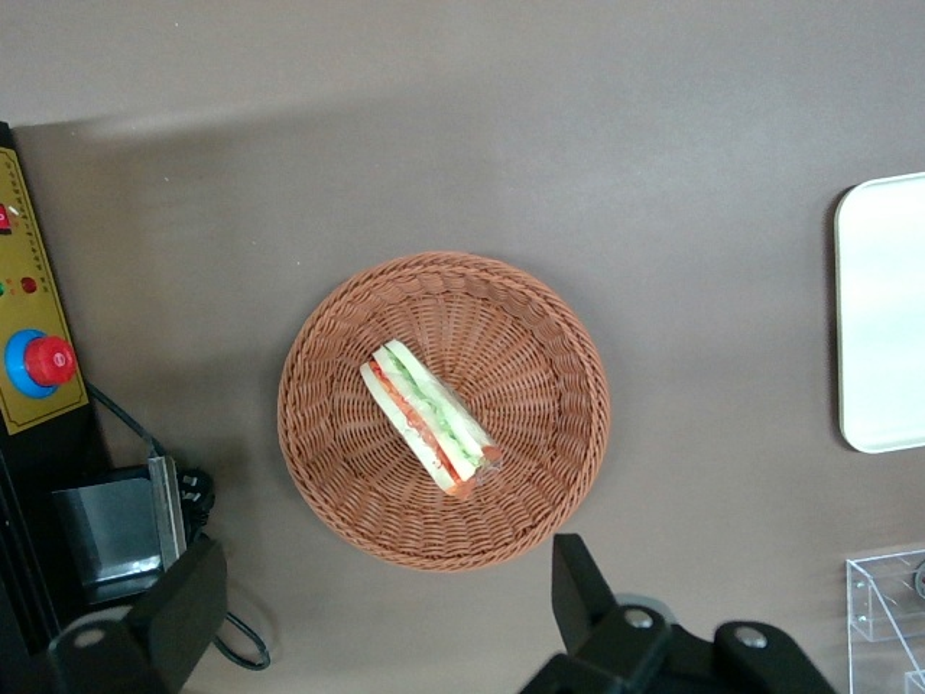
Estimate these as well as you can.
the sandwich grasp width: 5.5 cm
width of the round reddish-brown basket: 29.2 cm
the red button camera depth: 48.3 cm
